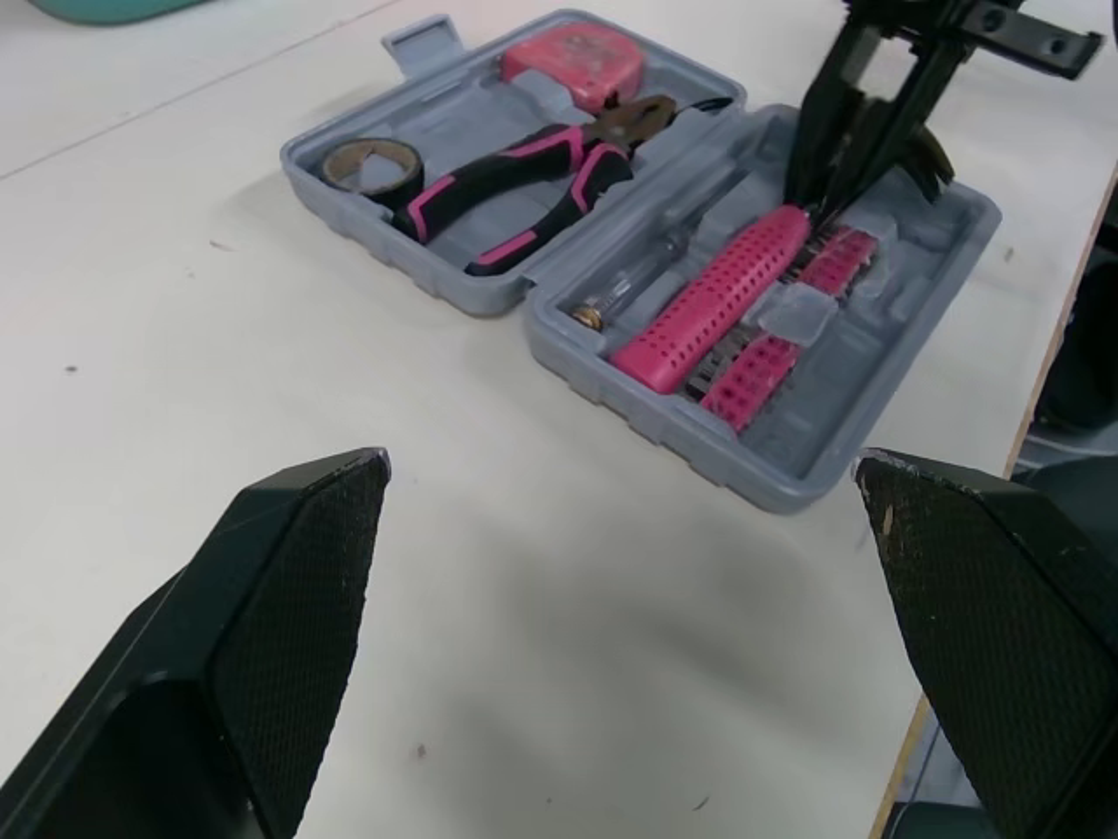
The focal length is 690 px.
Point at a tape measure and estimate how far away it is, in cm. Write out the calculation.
Location: (568, 56)
Edges: (524, 40), (640, 85)
Span in the image = √((640 − 524)² + (85 − 40)²) = 124 px
True span ≈ 6.3 cm
Depth = focal length × true span ÷ span in the image = 690 × 6.3 ÷ 124 = 35.1 cm
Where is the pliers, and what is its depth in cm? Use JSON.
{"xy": [505, 173], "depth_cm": 29.1}
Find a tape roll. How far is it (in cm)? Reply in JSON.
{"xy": [369, 166], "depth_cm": 29.0}
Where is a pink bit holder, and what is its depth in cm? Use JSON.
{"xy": [778, 346], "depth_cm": 24.4}
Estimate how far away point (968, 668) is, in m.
0.077
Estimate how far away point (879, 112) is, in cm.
25.4
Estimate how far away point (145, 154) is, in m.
0.302
